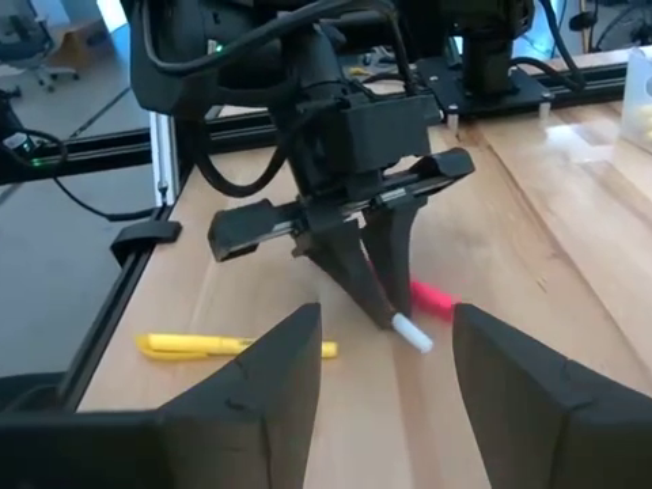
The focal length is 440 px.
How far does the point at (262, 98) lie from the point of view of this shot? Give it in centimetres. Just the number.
26.3
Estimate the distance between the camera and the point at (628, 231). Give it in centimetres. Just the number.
31.8
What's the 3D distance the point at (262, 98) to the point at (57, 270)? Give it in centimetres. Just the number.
189.8
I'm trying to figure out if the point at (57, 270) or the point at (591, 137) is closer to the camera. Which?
point at (591, 137)
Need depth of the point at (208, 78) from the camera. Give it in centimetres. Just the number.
23.2
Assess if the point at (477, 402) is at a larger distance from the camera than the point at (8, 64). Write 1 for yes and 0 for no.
0
